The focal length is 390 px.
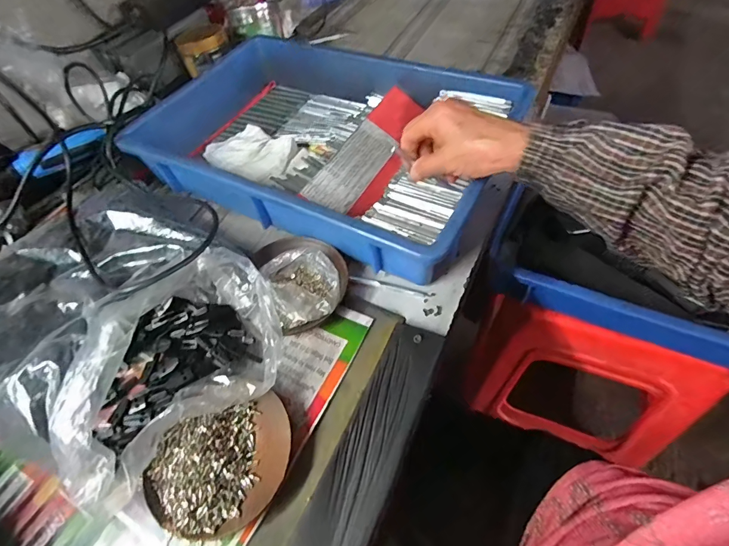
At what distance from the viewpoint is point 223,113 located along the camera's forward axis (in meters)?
0.59

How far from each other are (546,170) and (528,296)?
24.2 cm

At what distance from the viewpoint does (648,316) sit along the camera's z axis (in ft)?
1.39

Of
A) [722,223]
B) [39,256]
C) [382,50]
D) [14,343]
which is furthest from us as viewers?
[382,50]

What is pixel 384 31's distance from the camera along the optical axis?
0.78 metres

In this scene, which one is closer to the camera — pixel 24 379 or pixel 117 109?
pixel 24 379

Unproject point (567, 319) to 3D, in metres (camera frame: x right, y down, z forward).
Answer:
(0.264, 0.061, 0.512)

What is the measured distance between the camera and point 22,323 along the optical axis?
1.067ft

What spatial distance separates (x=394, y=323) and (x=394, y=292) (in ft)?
0.12

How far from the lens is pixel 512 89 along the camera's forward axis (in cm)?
46.7

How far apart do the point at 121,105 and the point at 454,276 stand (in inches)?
19.91

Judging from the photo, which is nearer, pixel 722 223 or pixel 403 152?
pixel 722 223

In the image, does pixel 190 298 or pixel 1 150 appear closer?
pixel 190 298

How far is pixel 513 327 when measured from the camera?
0.56 m

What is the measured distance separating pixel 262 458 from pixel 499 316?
1.257ft

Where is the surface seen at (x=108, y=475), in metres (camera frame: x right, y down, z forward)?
(-0.182, 0.144, 0.278)

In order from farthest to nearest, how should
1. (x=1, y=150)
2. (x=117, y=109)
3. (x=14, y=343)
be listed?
1. (x=117, y=109)
2. (x=1, y=150)
3. (x=14, y=343)

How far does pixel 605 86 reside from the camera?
5.949 feet

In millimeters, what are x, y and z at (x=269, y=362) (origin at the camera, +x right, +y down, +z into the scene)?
(-78, 74, 322)

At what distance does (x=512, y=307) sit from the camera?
0.55 m

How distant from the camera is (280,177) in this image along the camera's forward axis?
0.50 meters

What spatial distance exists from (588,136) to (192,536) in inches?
16.24
